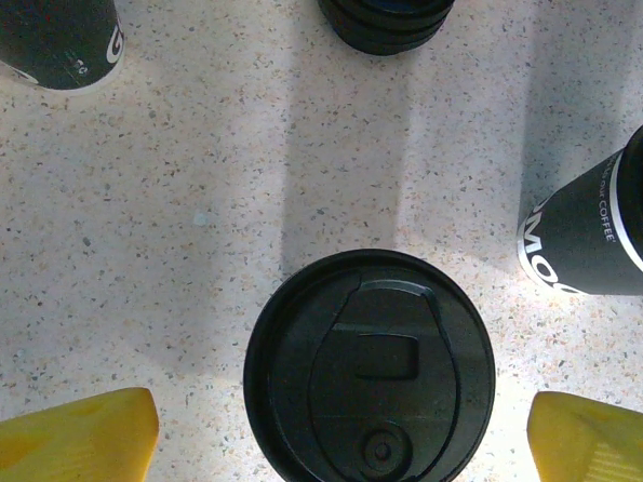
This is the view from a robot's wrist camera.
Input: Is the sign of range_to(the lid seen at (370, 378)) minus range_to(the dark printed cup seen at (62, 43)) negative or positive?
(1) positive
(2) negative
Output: (2)
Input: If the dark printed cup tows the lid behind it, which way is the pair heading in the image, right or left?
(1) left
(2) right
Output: (1)
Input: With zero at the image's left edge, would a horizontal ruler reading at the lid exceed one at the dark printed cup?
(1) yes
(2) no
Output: (1)
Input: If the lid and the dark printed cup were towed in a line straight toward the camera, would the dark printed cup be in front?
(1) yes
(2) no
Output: (2)
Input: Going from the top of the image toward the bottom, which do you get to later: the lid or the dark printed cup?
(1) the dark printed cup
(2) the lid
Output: (2)
